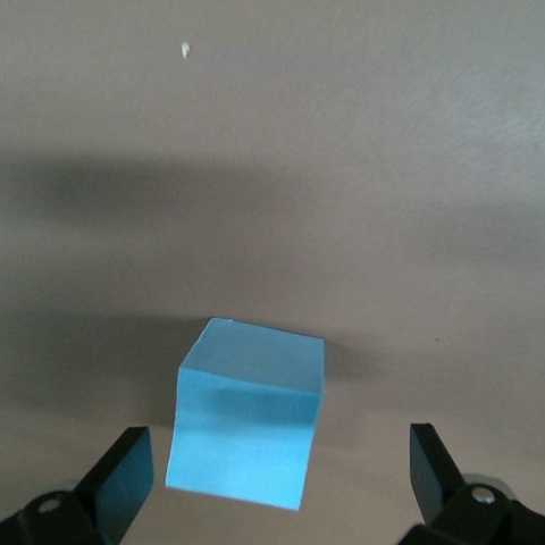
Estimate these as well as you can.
In the plane at right angles to the fingers, the tool must move to align with the blue block by 1.3 centimeters left and 1.5 centimeters up.
Along where the gripper points, the separation between its tips and the blue block is 1.8 centimeters.
